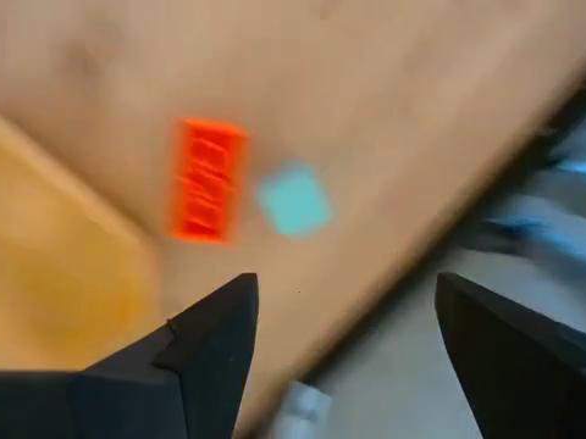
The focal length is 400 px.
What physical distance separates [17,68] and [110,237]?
93mm

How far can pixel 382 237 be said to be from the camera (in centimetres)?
26.1

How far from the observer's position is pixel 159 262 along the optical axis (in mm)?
243

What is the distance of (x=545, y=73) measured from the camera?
239 millimetres

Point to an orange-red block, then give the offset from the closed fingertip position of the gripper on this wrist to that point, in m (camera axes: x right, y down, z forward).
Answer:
[206, 179], offset (-0.058, -0.041, 0.100)

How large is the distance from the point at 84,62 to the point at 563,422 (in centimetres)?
22.9

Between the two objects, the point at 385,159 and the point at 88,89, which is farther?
the point at 385,159

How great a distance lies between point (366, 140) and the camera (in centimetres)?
23.6

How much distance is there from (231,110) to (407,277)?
0.16m

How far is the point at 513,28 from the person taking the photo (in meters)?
0.23

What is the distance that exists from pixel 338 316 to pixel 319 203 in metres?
0.10

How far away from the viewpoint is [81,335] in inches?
8.54

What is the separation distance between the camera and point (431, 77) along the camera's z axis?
0.750ft

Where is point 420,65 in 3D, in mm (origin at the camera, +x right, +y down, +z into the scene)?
(73, -89, 225)

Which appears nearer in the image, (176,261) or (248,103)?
(248,103)

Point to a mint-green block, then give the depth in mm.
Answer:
(294,200), 213 mm

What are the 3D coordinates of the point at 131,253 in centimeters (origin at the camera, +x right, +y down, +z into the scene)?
(-8.1, 1.7, 20.0)

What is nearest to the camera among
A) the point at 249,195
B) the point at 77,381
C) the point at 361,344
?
the point at 77,381

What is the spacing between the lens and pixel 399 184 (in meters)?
0.25
